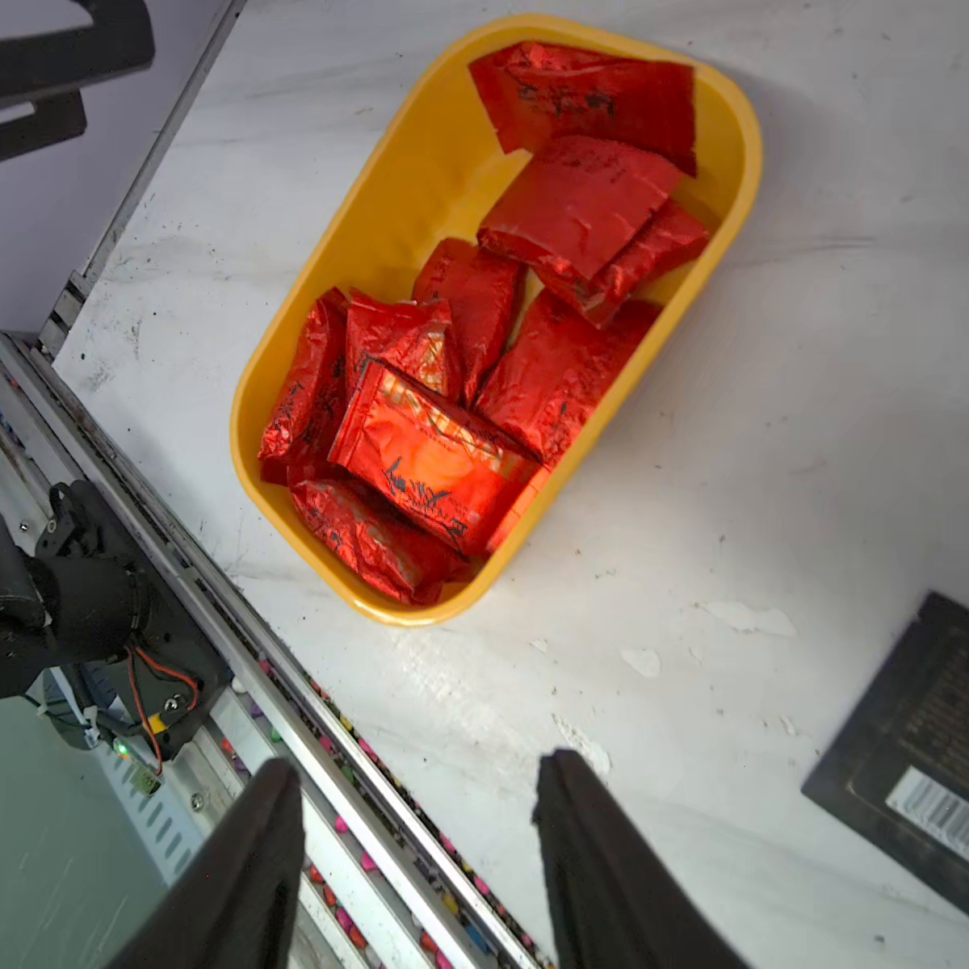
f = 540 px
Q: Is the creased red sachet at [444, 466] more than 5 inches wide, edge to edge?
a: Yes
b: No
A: b
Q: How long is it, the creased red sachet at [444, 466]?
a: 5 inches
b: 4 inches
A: b
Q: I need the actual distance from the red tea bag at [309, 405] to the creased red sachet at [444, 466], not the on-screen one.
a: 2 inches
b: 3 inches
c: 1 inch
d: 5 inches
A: b
